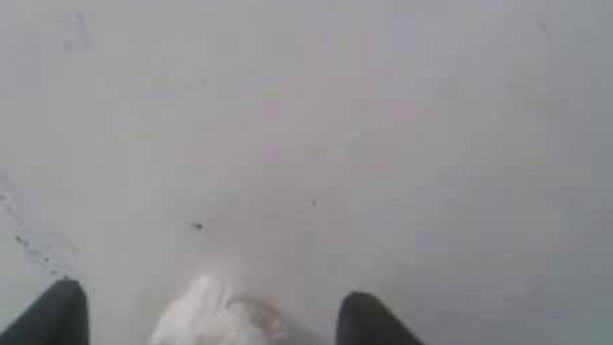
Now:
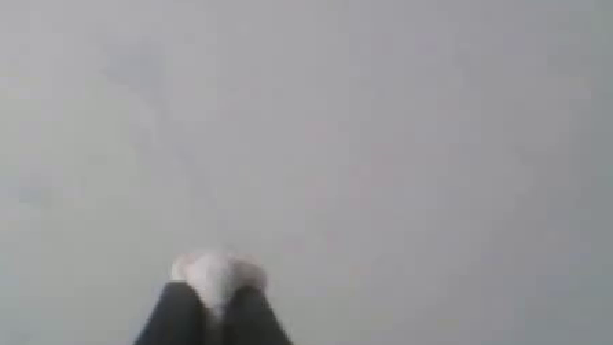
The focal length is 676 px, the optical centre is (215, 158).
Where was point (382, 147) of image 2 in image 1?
[334, 98]
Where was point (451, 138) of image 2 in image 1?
[450, 84]
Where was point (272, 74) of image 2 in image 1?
out of view
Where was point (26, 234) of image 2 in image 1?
out of view
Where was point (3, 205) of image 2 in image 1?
out of view
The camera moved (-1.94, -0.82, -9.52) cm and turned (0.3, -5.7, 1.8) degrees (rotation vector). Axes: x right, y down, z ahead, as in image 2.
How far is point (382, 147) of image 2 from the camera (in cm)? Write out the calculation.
Match in image 1: (334, 98)
Lens distortion: small
Corrected for the turn = (334, 98) rotated by (-0.3, 5.7, -1.8) degrees = (403, 95)
Parallax in y = 95 - 147 = -52 px
Pixels from centre = 95 - 158 = -63 px
Depth = (focal length * move down - pixels from centre * move ahead) / parallax = (676 * (-0.82) - (-63) * (-9.52)) / (-52) = (-554.32 - 599.76) / (-52) = -1154.08 / (-52) = 22.2 cm
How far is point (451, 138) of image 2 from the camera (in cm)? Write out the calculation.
Match in image 1: (450, 84)
Lens distortion: small
Corrected for the turn = (450, 84) rotated by (-0.3, 5.7, -1.8) degrees = (526, 76)
Parallax in x = 526 - 451 = 75 px
Pixels from centre = 526 - 215 = 311 px
Depth = (focal length * move right - pixels from centre * move ahead) / parallax = (676 * (-1.94) - 311 * (-9.52)) / 75 = (-1311.44 - (-2960.72)) / 75 = 1649.28 / 75 = 22.0 cm
